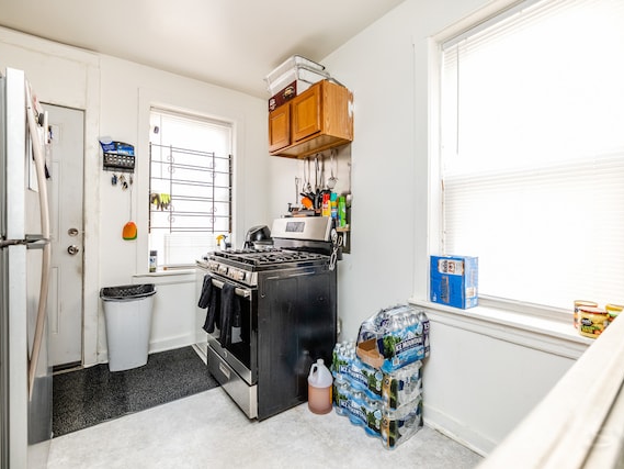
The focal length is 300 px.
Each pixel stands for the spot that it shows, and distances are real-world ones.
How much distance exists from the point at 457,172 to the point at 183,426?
2344 mm

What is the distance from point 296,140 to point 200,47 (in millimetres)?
1181

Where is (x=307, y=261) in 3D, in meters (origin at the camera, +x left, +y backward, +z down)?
(0.03, -2.11, 0.19)

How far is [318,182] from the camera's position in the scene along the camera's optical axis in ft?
9.31

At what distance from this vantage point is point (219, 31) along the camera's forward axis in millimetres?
2325

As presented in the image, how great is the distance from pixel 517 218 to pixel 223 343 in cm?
196

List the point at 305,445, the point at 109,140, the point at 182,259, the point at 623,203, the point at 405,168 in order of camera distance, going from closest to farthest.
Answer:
the point at 623,203
the point at 305,445
the point at 405,168
the point at 109,140
the point at 182,259

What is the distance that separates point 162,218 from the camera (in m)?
3.06

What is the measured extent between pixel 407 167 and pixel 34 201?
1990 mm

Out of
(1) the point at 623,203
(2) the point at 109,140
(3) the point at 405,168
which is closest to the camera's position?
(1) the point at 623,203

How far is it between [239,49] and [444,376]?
296 cm

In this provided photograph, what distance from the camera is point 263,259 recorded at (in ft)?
6.69

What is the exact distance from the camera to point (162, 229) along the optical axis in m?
3.06

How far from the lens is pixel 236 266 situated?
2044mm

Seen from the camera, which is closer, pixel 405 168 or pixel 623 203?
pixel 623 203

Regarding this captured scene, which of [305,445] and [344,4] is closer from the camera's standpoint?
[305,445]

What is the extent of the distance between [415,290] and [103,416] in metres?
2.19

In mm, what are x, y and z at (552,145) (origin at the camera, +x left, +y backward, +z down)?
(-1222, -1548, -453)

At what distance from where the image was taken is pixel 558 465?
0.32m

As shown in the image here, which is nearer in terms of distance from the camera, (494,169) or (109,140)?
(494,169)

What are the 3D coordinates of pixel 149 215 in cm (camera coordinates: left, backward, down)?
(165, -296, -19)

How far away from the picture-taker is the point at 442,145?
6.51 ft

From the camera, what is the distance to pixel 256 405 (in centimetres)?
186
